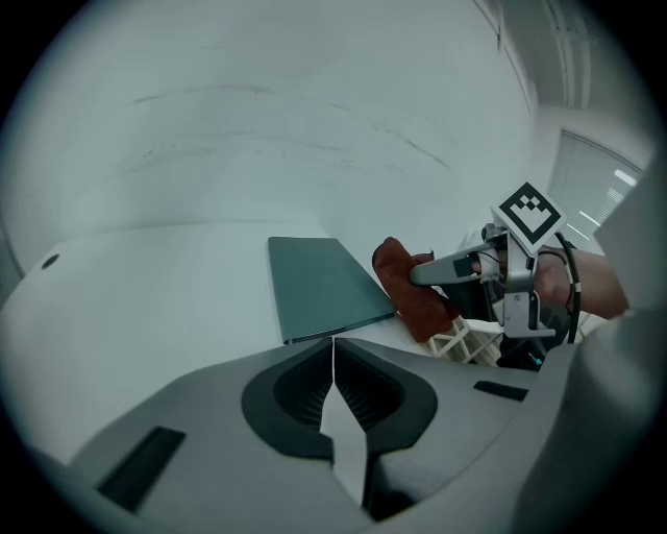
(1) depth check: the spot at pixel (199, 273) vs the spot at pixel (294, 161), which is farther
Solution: the spot at pixel (294, 161)
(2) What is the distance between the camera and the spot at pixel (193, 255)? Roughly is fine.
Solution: around 22 centimeters
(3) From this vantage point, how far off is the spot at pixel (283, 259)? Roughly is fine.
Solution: around 25 centimeters
